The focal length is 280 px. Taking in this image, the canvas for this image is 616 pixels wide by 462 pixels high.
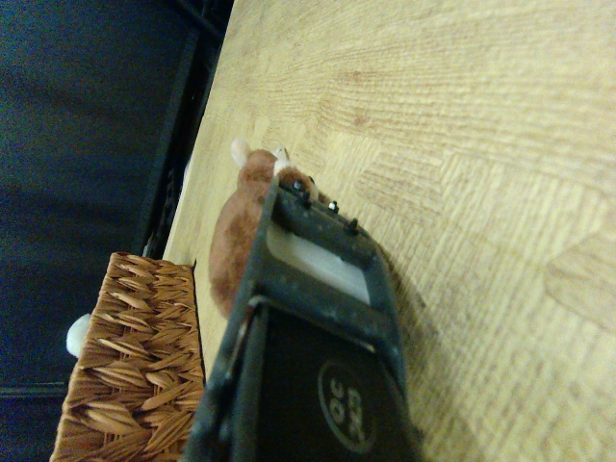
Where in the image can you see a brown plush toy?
(242, 232)

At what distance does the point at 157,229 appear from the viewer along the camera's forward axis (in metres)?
0.69

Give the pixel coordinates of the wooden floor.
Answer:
(462, 144)
